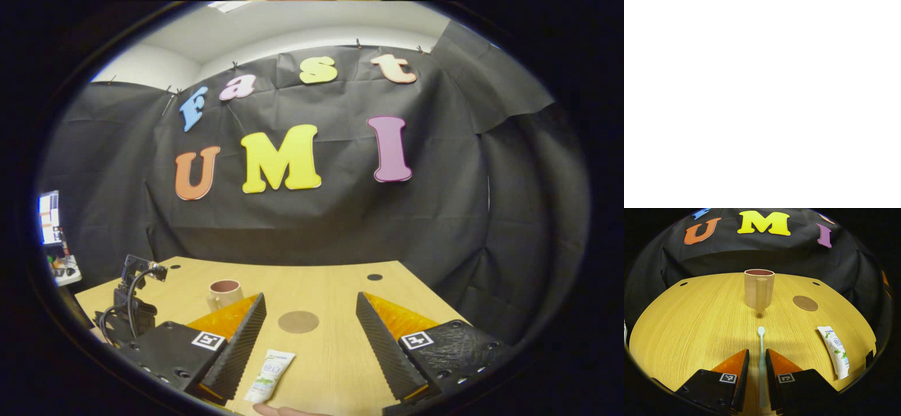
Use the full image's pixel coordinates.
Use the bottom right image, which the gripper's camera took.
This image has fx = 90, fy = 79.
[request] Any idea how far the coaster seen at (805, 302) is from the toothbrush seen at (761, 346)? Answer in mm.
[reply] Best guess: 215 millimetres.
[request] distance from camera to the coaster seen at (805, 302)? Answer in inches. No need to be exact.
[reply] Roughly 11 inches.
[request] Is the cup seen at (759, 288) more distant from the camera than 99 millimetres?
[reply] yes
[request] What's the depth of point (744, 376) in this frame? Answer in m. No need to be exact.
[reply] Looks like 0.07 metres.
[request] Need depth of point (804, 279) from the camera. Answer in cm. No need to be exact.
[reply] Looks like 51 centimetres.
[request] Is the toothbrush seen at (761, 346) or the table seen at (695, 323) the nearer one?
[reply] the toothbrush
